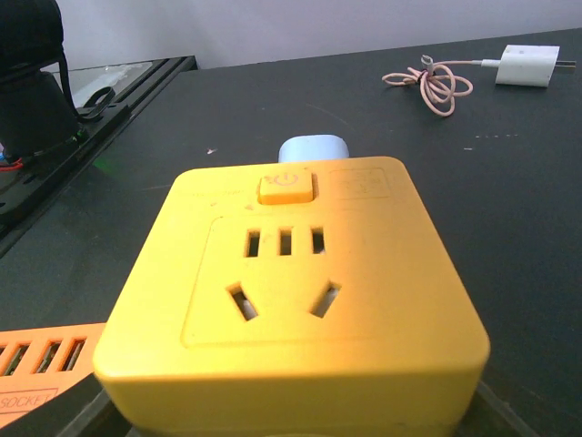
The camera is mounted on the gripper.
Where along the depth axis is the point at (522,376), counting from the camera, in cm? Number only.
13.0
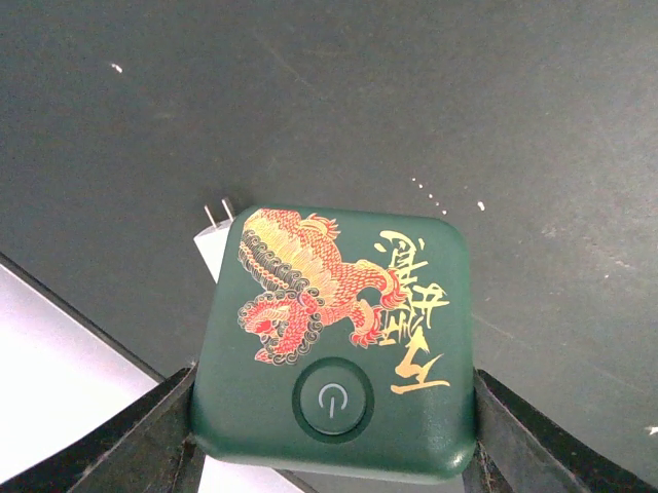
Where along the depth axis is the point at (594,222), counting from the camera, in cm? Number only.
22.2
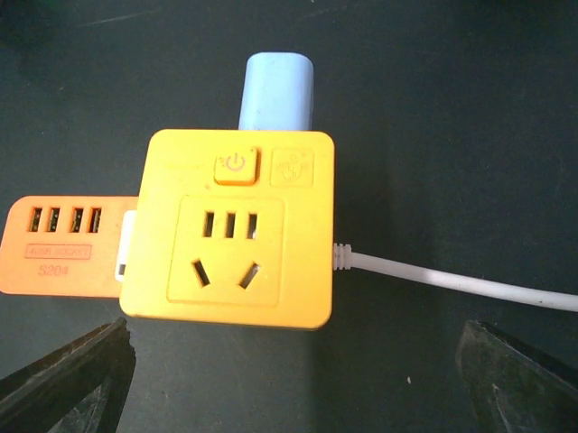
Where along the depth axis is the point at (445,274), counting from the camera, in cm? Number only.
16.8
